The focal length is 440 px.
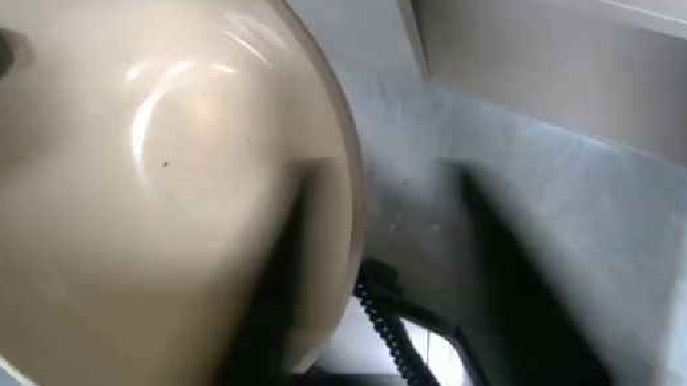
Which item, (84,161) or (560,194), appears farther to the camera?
(560,194)

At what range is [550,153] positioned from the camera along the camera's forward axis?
0.644 meters

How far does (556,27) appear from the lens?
1.555 ft

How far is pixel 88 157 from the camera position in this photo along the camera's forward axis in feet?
0.467

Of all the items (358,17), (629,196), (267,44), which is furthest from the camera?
(629,196)

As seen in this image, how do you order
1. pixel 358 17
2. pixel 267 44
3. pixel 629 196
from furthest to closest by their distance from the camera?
pixel 629 196, pixel 358 17, pixel 267 44

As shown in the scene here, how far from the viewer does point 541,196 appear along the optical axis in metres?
0.645

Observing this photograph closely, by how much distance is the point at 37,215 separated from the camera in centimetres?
13.6

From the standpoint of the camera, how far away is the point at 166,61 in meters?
0.137

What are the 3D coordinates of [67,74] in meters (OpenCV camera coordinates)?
(-0.084, -0.036, 0.133)

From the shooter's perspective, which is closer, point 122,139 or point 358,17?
point 122,139

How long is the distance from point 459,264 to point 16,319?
61.5 centimetres

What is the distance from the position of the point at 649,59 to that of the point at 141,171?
0.524 metres

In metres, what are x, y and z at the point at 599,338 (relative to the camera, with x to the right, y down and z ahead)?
(0.367, 0.210, 0.618)

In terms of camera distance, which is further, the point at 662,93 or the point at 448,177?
the point at 448,177

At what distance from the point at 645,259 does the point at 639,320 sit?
8.6 centimetres

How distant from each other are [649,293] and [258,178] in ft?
2.191

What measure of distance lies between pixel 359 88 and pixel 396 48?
0.989 ft

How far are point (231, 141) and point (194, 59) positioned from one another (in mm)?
28

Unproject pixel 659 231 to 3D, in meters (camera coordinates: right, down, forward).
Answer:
(0.447, 0.054, 0.603)

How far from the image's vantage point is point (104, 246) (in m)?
0.141

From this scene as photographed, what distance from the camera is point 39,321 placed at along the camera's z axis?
12.8 centimetres

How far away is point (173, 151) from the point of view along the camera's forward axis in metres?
0.145
